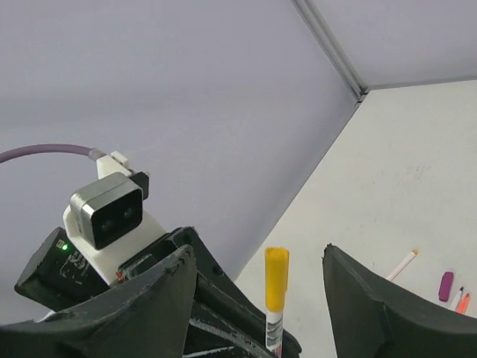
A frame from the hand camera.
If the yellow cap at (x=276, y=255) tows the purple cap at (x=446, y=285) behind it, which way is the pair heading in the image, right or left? left
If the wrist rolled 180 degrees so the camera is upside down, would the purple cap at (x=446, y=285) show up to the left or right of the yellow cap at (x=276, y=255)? left
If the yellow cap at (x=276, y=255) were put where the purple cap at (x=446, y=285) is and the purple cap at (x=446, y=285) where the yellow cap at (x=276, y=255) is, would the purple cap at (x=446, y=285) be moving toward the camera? yes
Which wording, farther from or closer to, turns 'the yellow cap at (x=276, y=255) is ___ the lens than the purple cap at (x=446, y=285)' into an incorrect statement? farther from
